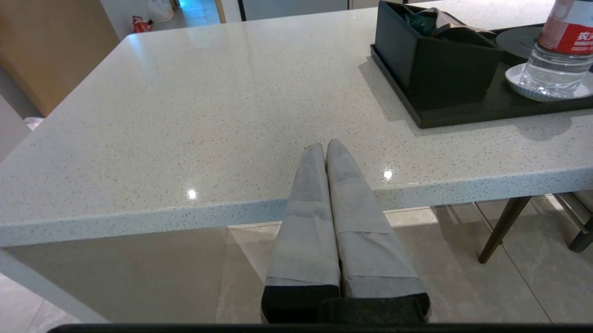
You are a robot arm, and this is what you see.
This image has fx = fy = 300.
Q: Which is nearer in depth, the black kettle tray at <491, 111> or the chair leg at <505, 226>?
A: The black kettle tray
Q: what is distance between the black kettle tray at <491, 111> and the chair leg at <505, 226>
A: 808 mm
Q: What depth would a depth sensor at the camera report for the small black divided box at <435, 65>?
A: 378 mm
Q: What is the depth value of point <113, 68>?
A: 577 mm
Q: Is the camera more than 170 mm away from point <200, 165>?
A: Yes
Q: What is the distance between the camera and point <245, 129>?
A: 406 mm
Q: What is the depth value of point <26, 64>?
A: 1552 mm
